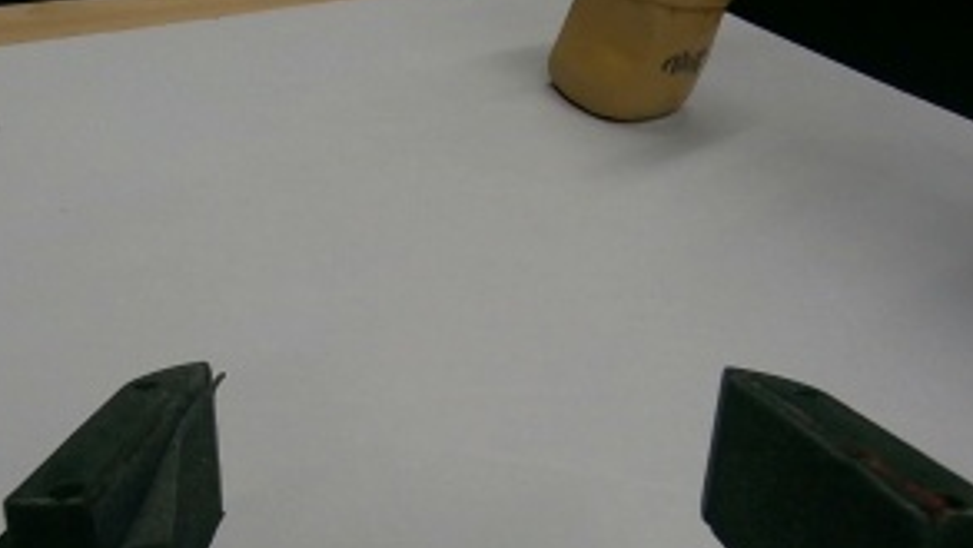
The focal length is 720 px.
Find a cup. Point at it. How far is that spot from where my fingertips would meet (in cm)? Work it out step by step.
Where the fingertips would meet: pixel (453, 426), depth ≈ 11.4 cm
Cup: pixel (632, 44), depth ≈ 36.1 cm
Forward = object depth − fingertip depth = 36.1 − 11.4 = 24.7 cm
Right of the fingertips ≈ 11.1 cm
Down from the fingertips ≈ -17.6 cm
Straight-line distance = √(forward² + right² + down²) = √(24.7² + 11.1² + (-17.6)²) = 32.3 cm
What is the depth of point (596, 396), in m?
0.242
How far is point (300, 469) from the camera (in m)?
0.203
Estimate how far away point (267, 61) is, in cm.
38.1
